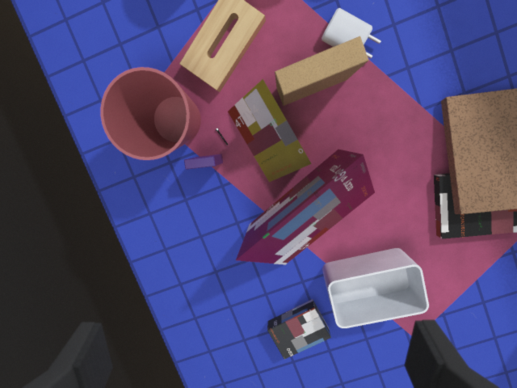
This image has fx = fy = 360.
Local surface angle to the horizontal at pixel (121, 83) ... 82°
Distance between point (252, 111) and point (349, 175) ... 6 in
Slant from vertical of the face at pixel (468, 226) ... 90°
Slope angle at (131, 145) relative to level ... 83°
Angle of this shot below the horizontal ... 80°
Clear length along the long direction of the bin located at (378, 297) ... 4 in
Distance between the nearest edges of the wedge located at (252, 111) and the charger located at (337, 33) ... 3 in
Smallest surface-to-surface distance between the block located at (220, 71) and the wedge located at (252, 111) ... 1 in
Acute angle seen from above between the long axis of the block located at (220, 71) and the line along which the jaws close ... 55°
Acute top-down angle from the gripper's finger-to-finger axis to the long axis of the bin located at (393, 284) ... 14°
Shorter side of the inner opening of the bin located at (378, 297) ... 2 in
